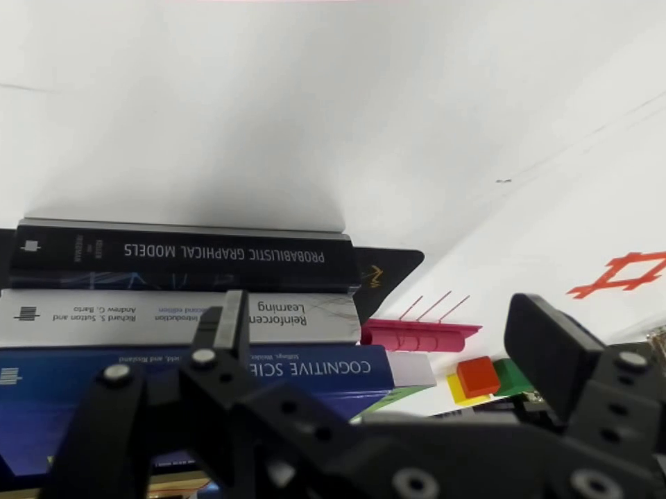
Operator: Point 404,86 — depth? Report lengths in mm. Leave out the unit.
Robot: 276
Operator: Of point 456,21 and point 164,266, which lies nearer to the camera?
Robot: point 456,21
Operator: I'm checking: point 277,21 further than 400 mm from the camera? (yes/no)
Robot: no
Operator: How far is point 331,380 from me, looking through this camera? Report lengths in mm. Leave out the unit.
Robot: 328
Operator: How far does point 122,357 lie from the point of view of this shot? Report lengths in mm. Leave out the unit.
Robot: 278
